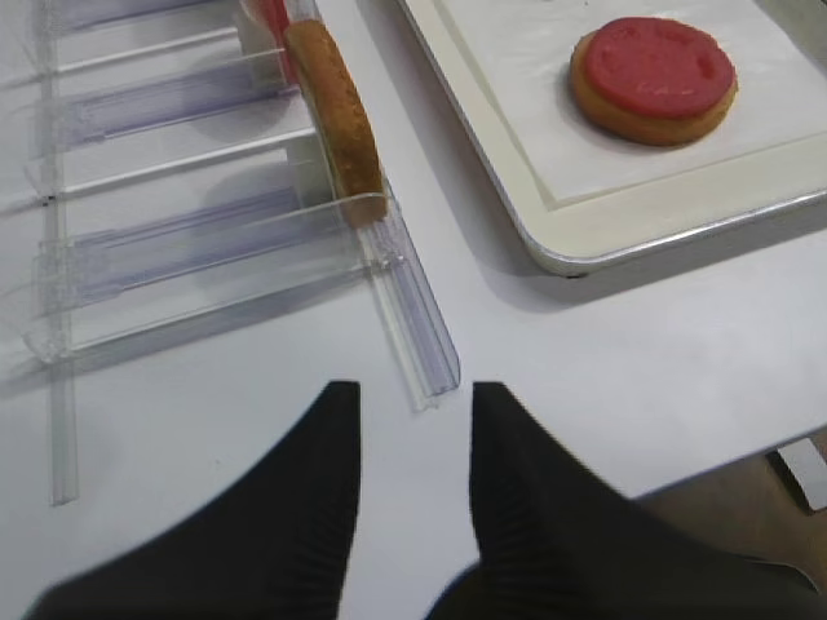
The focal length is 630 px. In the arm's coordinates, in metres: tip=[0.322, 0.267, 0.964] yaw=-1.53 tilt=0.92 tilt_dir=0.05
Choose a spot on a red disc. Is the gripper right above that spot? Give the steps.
Red disc: pixel (659, 67)
Going straight down, the gripper lands at: (418, 556)
Gap right in the image ~ 0.143 m
Gap up in the image ~ 0.257 m
Image right, in the arm's axes = (cos(yaw), sin(yaw)) = (cos(-1.53), sin(-1.53)) = (0.041, -0.999)
Image up, in the arm's axes = (-sin(yaw), cos(yaw)) = (0.999, 0.041)
Move = gap right * image right + gap up * image up = 0.143 * (0.041, -0.999) + 0.257 * (0.999, 0.041) = (0.263, -0.132) m
New position = tip + move = (0.322, 0.267) + (0.263, -0.132) = (0.585, 0.135) m
Length of the move = sqrt(0.263**2 + (-0.132)**2) = 0.294 m
Lined up (within 0.02 m)? 0.294 >= 0.02, so no
